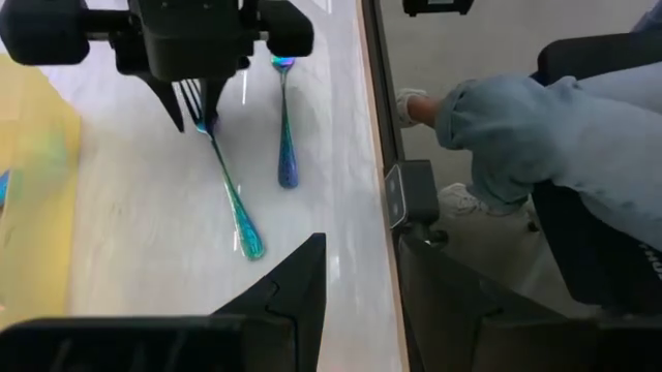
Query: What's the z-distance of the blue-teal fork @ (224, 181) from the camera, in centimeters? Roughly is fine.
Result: It's roughly 29 cm from the lens.
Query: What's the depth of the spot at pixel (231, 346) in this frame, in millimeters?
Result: Close to 35 mm.
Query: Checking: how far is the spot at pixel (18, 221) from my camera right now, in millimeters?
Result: About 224 mm.
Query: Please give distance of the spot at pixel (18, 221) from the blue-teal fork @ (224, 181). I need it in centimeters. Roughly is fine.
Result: It comes to 14 cm.
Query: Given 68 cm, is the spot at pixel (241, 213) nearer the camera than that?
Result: Yes
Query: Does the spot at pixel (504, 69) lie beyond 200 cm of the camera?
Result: No
